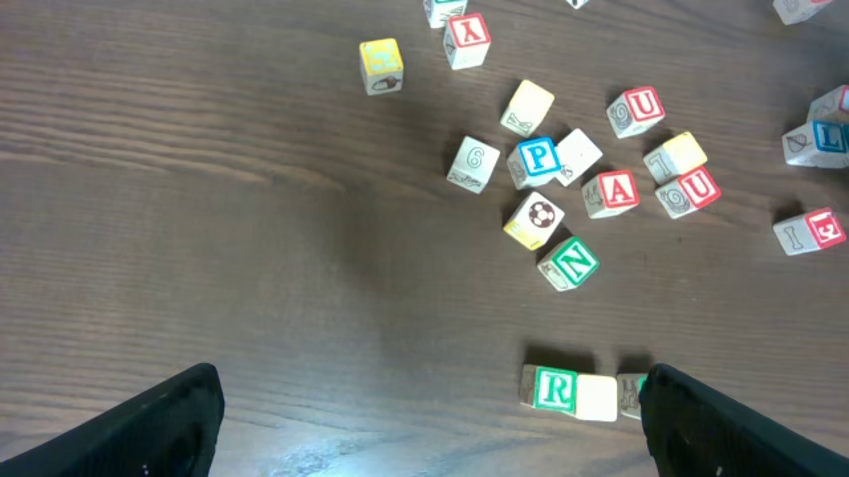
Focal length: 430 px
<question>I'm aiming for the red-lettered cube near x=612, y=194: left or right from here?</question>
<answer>right</answer>
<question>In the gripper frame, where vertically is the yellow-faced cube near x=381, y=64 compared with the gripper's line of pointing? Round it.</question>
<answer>0.05 metres up</answer>
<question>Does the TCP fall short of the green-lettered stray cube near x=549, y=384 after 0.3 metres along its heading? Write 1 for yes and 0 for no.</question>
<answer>0</answer>
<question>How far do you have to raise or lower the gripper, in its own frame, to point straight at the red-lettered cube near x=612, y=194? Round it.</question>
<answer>0.05 metres down</answer>
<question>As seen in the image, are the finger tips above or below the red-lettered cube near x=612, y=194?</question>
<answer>below</answer>
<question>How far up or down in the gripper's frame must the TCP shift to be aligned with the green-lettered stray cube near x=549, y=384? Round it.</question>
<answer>0.15 metres down</answer>
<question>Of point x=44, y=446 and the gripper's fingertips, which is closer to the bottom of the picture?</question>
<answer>point x=44, y=446</answer>
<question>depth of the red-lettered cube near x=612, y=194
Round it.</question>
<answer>roughly 0.34 metres</answer>
